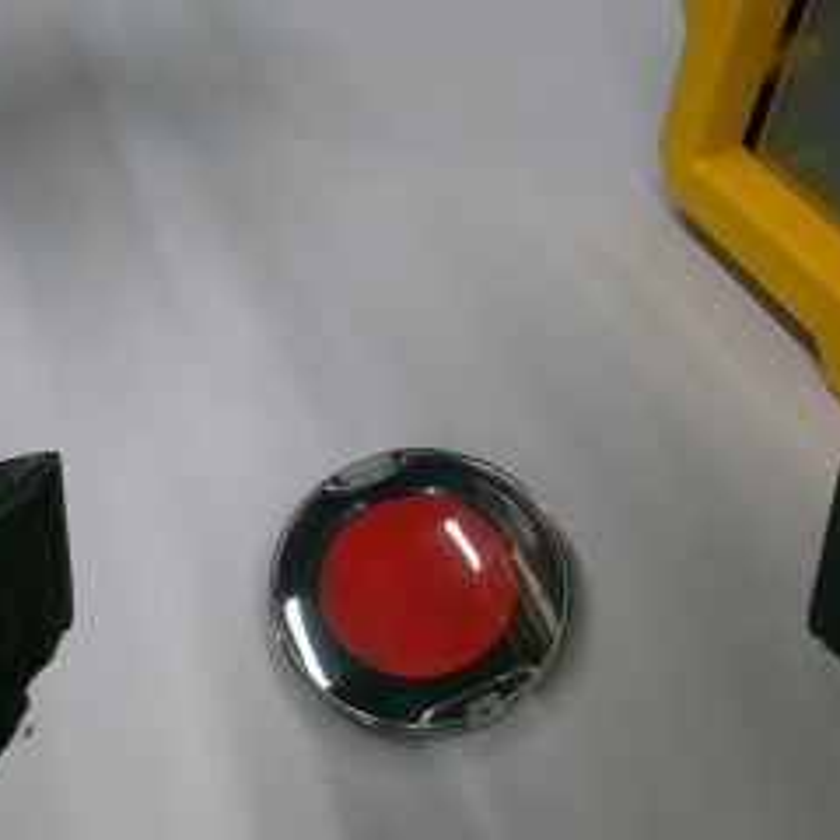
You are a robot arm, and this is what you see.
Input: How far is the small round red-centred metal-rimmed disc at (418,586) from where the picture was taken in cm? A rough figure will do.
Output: ~16 centimeters
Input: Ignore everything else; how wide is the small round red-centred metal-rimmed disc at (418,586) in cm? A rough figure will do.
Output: ~4 centimeters
